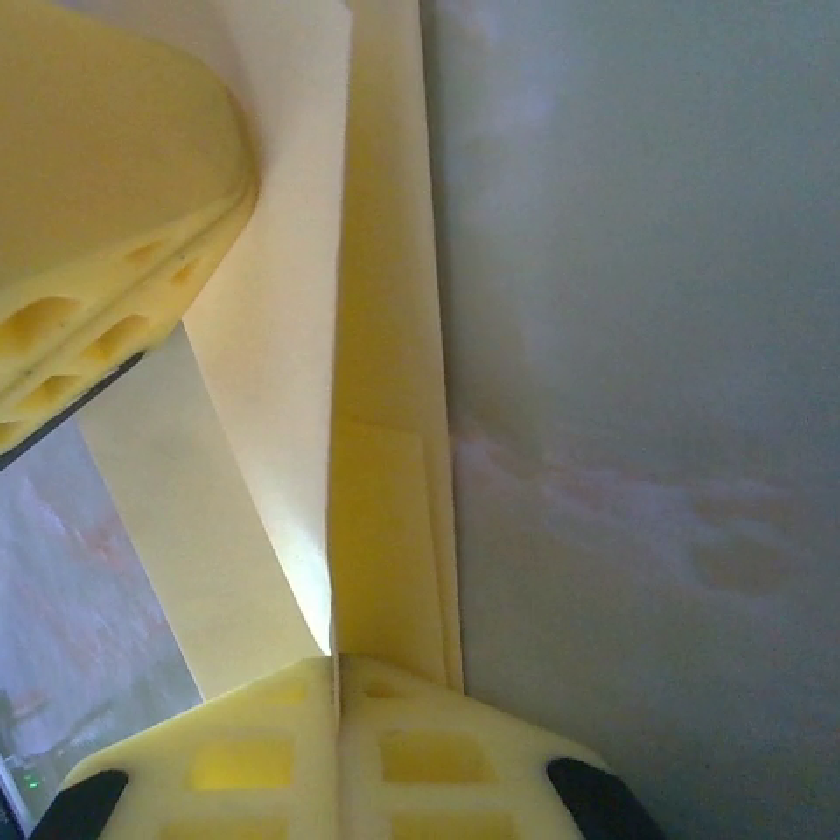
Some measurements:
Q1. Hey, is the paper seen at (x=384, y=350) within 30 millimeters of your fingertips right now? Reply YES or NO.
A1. NO

